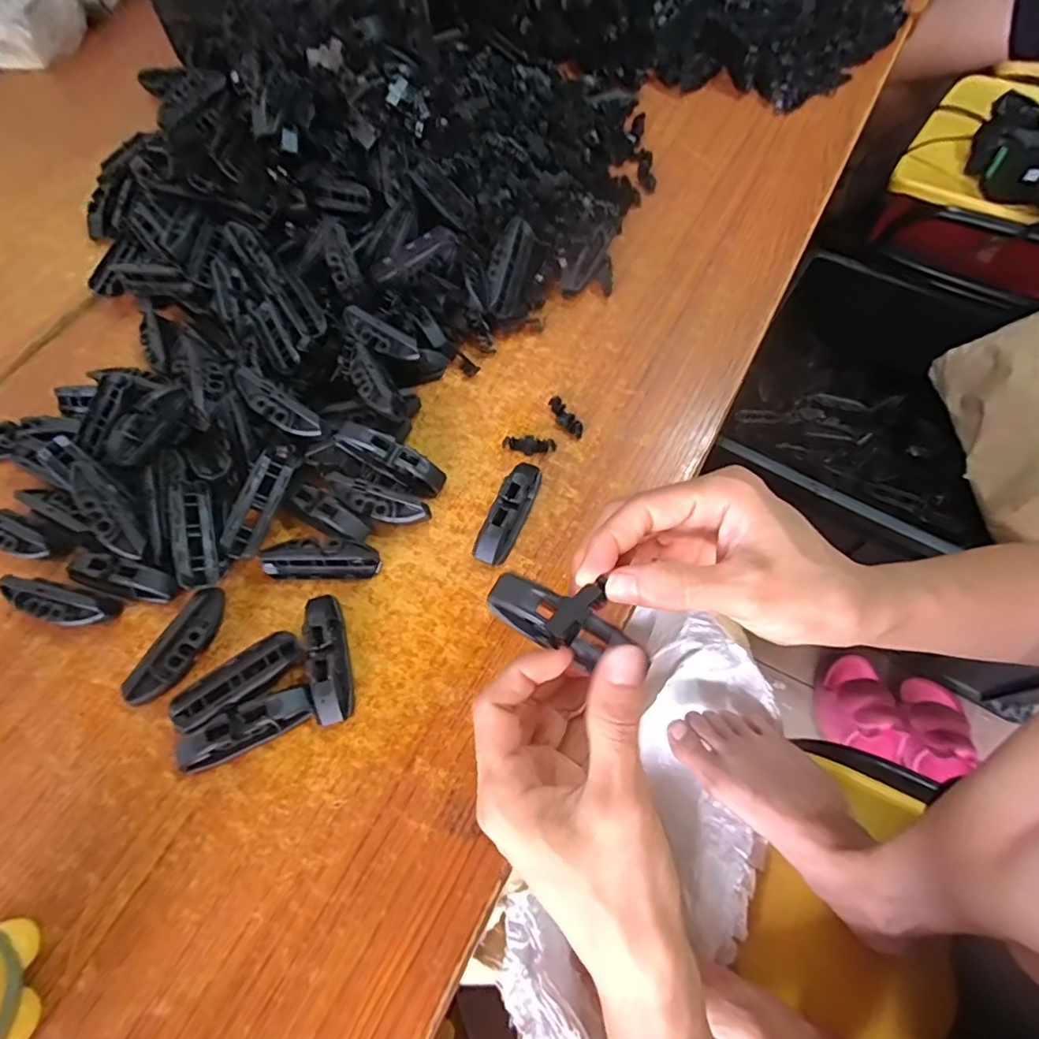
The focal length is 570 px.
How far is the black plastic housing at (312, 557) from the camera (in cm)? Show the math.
Edges: (258, 558), (380, 558)
True size ≈ 7.5 cm
Apparent size = 380 - 258 = 122 px
Depth = focal length × true size / apparent size = 570 × 7.5 / 122 = 35.0 cm
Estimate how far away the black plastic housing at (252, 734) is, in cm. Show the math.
Edges: (176, 760), (310, 695)
True size ≈ 8.0 cm
Apparent size = √((310 - 176)² + (760 - 695)²) = 149 px
Depth = focal length × true size / apparent size = 570 × 8.0 / 149 = 30.6 cm
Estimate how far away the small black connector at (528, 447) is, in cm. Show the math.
Edges: (502, 441), (555, 450)
True size ≈ 3.7 cm
Apparent size = √((555 - 502)² + (450 - 441)²) = 54 px
Depth = focal length × true size / apparent size = 570 × 3.7 / 54 = 39.1 cm
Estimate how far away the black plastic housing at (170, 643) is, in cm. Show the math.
Edges: (223, 591), (131, 706)
True size ≈ 8.5 cm
Apparent size = √((223 - 131)² + (706 - 591)²) = 147 px
Depth = focal length × true size / apparent size = 570 × 8.5 / 147 = 33.0 cm
